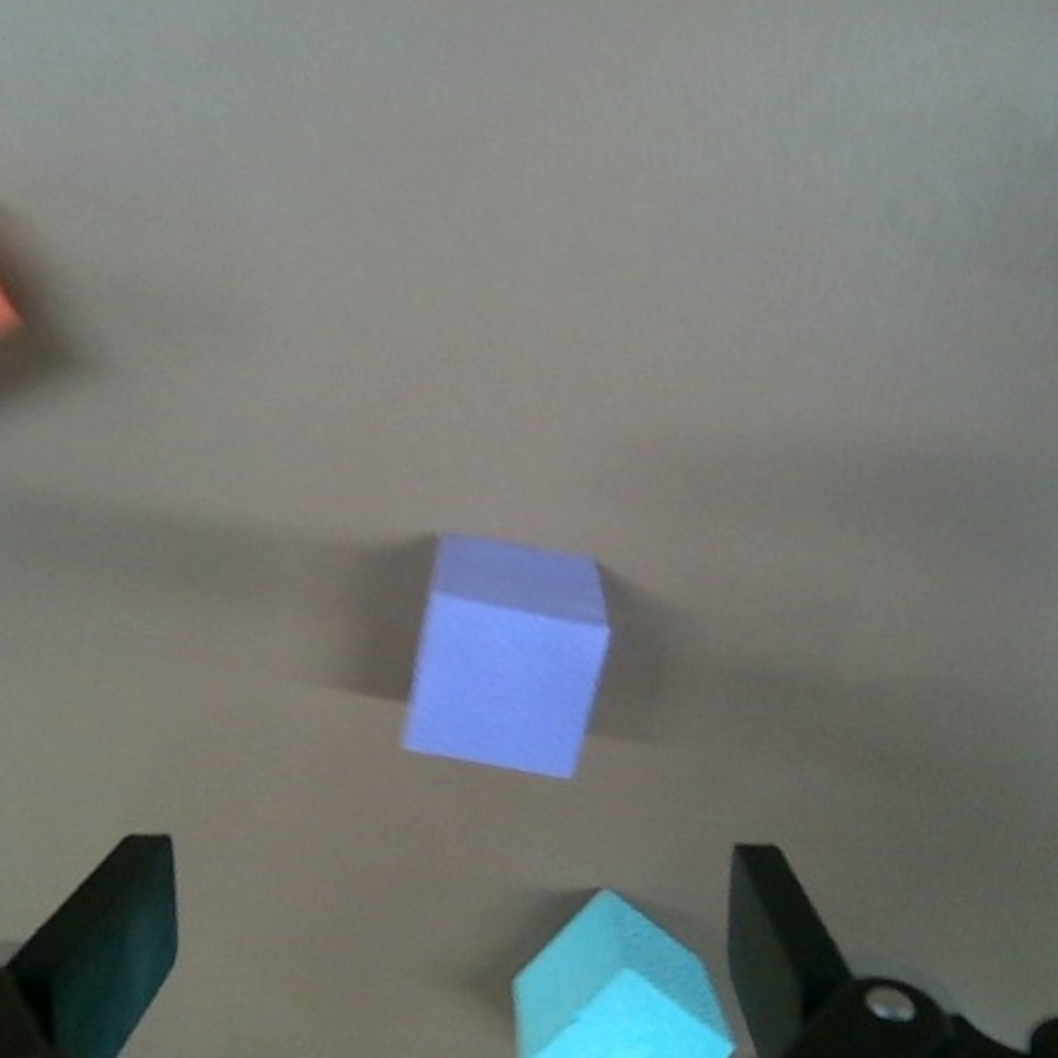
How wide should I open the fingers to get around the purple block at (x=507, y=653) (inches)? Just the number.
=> 2.4
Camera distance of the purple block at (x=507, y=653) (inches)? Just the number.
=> 12.1
